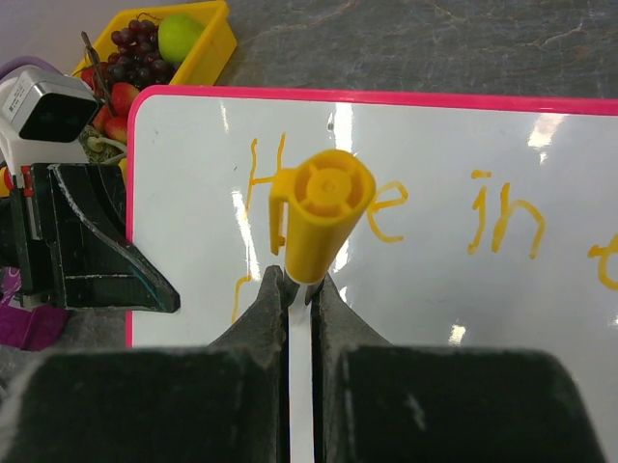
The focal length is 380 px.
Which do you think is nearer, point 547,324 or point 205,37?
point 547,324

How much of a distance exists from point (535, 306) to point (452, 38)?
0.380 m

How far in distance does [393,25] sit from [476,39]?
10.8 centimetres

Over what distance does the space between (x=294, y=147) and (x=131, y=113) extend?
12.0 centimetres

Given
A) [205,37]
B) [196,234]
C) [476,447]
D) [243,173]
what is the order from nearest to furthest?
[476,447] → [243,173] → [196,234] → [205,37]

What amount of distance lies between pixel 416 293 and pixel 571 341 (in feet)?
0.209

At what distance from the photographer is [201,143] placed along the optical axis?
222 mm

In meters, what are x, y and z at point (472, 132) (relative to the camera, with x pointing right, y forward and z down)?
(0.070, 0.159, -0.042)

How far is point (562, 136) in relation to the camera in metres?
0.145

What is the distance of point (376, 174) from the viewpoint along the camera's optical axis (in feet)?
0.591

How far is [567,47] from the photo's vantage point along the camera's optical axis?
1.224ft

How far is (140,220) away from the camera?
25.2cm

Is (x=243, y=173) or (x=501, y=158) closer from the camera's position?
(x=501, y=158)

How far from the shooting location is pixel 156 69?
1.702 ft

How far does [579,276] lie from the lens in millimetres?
148

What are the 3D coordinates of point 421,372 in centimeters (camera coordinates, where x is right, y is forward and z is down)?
(1.0, 3.4, 1.3)

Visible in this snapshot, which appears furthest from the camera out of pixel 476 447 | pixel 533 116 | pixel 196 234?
pixel 196 234

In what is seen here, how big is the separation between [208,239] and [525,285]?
17.0cm

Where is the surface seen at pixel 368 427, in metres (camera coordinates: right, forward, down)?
(0.005, 0.031, 0.016)

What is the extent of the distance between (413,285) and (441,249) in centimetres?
2.2

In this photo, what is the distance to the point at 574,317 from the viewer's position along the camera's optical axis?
151mm

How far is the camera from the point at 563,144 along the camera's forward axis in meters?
0.146

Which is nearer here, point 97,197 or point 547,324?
point 547,324
